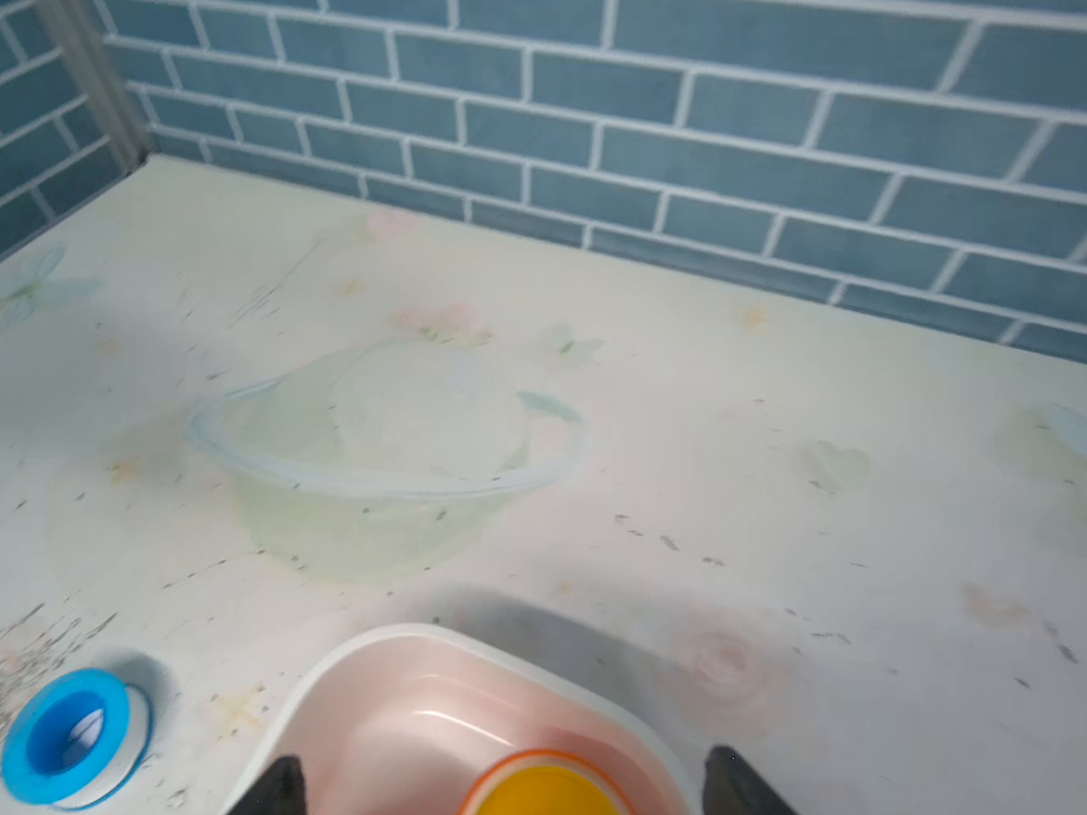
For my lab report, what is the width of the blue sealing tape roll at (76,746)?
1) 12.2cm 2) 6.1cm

2

